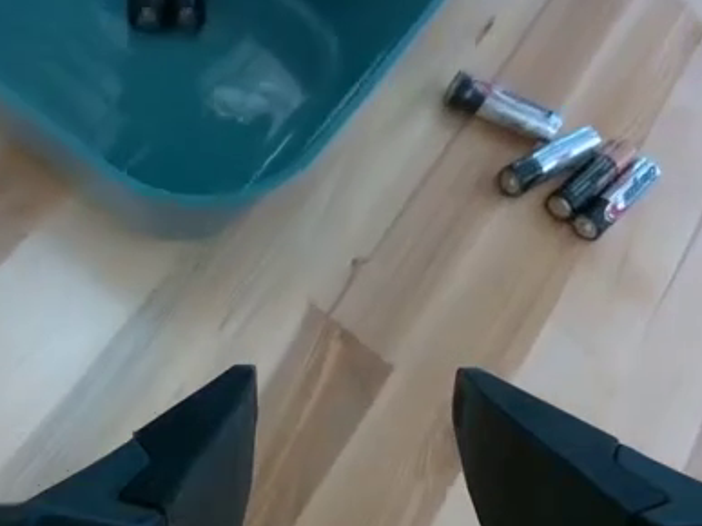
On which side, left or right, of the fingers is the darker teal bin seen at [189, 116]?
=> Left
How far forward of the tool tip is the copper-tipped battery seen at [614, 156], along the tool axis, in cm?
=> 16.7 cm
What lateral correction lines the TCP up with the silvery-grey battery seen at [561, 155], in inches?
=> Right by 3.8 in
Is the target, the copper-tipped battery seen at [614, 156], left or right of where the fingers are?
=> Right
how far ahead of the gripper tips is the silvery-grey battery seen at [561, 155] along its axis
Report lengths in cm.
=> 15.6 cm
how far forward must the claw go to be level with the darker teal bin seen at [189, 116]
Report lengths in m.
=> 0.128 m
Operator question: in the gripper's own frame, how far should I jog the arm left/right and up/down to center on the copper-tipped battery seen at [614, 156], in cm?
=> Right by 12.5 cm, up by 2.6 cm
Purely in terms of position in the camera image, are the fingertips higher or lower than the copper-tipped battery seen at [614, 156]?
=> Lower
